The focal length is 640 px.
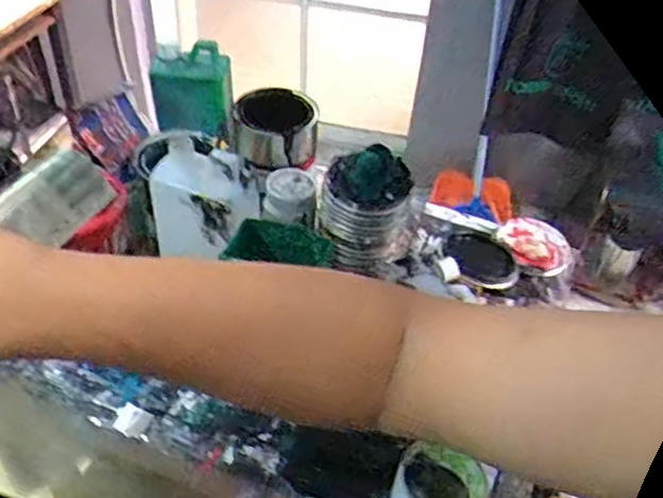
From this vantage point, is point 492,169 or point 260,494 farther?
point 492,169

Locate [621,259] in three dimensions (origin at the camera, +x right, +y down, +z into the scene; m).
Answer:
(0.895, 0.031, 1.974)

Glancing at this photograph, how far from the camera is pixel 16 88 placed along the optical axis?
1.885m

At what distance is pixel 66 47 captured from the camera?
1.961 m

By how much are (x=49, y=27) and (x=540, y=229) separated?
156.9cm

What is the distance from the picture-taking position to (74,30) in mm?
1954

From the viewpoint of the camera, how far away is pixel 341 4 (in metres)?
2.361

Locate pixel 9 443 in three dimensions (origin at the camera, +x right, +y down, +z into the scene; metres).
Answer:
(-0.315, 0.189, 0.624)

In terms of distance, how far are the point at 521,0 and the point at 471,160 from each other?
56.7 centimetres

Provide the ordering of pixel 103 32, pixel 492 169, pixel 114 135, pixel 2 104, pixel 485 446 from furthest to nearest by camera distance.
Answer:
1. pixel 492 169
2. pixel 103 32
3. pixel 2 104
4. pixel 114 135
5. pixel 485 446

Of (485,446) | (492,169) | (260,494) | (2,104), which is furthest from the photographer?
(492,169)

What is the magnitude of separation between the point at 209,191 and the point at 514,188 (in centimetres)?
208.0

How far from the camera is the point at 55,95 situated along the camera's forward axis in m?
2.006

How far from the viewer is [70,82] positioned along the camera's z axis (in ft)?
6.717

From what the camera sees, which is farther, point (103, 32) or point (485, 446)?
point (103, 32)

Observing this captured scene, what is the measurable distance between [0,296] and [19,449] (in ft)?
1.414

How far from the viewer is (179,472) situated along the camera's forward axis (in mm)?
627

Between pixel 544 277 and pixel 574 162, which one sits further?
pixel 574 162

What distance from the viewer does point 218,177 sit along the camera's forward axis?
2.005 ft

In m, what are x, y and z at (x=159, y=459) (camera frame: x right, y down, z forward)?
(-0.171, 0.209, 0.636)

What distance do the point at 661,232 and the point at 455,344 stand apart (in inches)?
71.27

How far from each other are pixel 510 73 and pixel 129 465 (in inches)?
90.08

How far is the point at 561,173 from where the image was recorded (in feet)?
8.529
